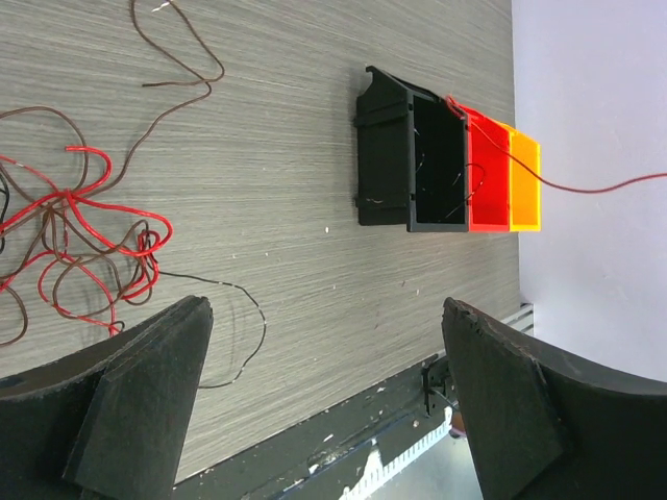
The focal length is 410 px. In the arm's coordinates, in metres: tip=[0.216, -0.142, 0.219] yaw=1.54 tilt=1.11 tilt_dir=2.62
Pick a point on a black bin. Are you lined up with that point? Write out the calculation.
Black bin: at (411, 140)
Going straight down, the gripper lands at: (132, 284)
Gap right in the picture ~ 0.229 m
Gap up in the picture ~ 0.136 m
Picture right, in the arm's axes = (cos(yaw), sin(yaw)) = (cos(1.54), sin(1.54)) = (0.031, 1.000)
Picture up, in the arm's axes = (-sin(yaw), cos(yaw)) = (-1.000, 0.031)
Move = gap right * picture right + gap up * picture up = 0.229 * (0.031, 1.000) + 0.136 * (-1.000, 0.031) = (-0.129, 0.233) m
Goal = tip + move = (0.216, -0.142) + (-0.129, 0.233) = (0.087, 0.091) m
Distance to move = sqrt((-0.129)**2 + 0.233**2) = 0.266 m
Lined up (within 0.02 m)? 0.266 >= 0.02, so no
